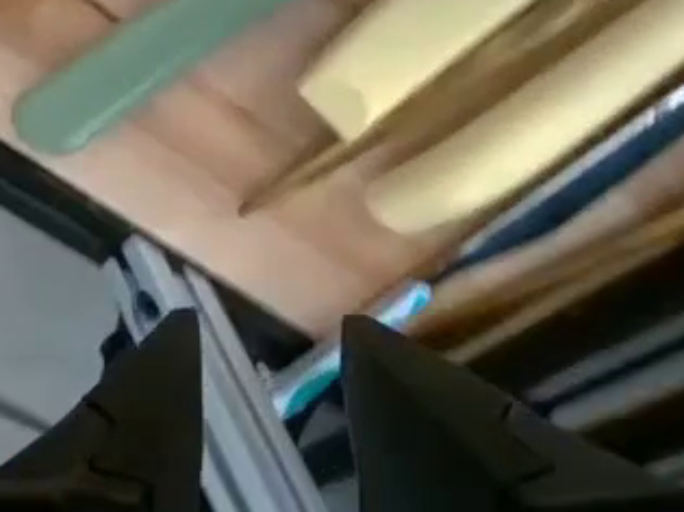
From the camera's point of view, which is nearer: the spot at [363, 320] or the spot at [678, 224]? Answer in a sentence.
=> Pretty sure it's the spot at [363, 320].
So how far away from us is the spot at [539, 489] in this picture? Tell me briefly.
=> 6.3 centimetres, roughly.
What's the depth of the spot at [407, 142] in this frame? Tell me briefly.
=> 17.0 centimetres or so.
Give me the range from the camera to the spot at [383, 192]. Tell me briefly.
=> Looks like 17.7 centimetres.
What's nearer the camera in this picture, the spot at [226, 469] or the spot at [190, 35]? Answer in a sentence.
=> I'd say the spot at [190, 35].
